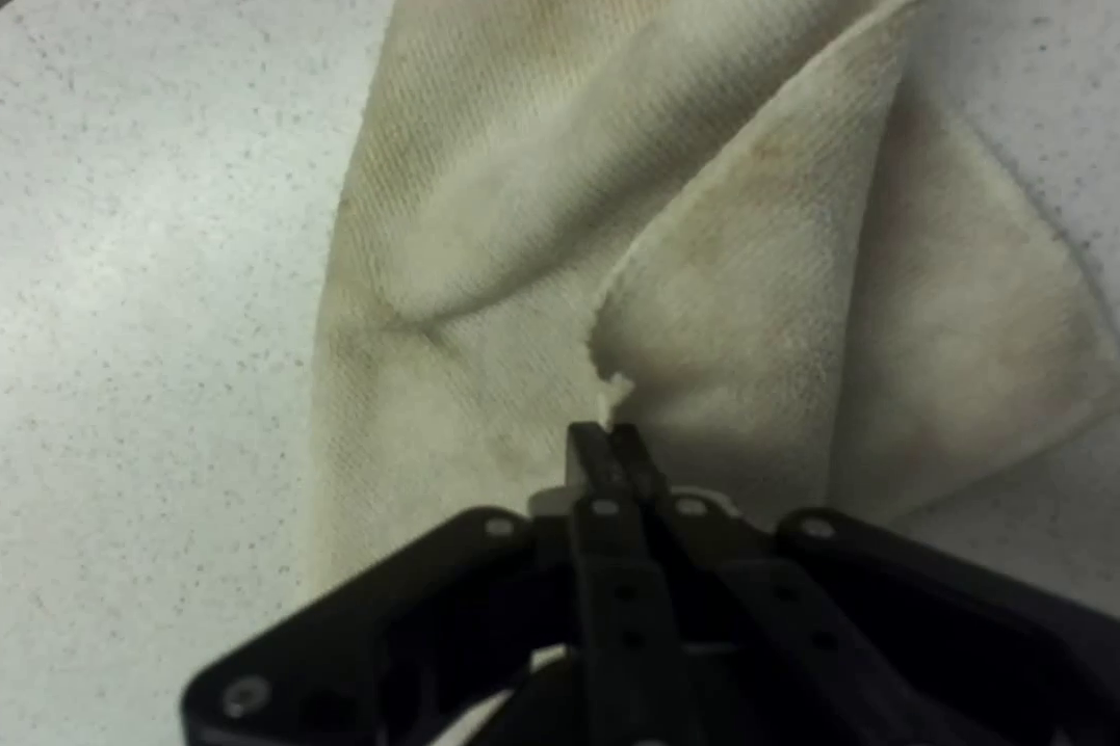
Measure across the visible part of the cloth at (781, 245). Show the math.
Actual size ≈ 16.8 cm
Edge pixels: (322, 297), (1039, 216)
Size in pixels = sqrt((1039 - 322)^2 + (297 - 216)^2) = 722 px
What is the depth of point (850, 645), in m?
0.087
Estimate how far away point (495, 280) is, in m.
0.191
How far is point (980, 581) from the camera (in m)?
0.106
